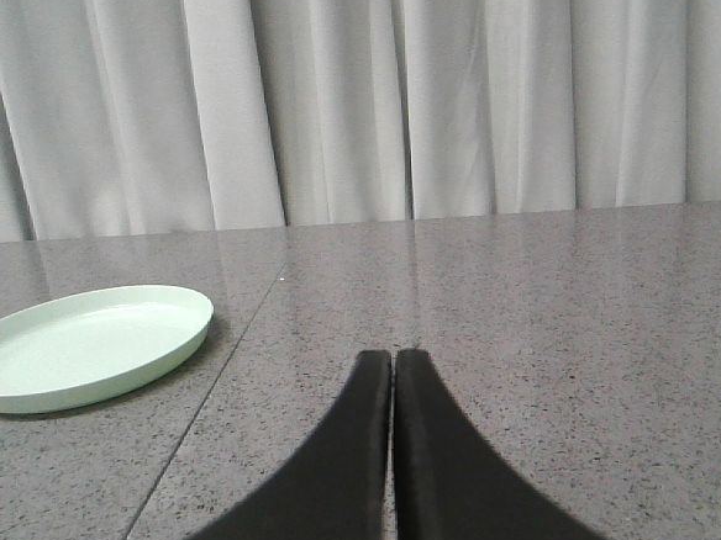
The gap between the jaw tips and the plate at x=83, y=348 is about 42.1 cm.
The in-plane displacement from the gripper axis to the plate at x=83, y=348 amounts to 23.2 cm to the left and 17.3 cm down.
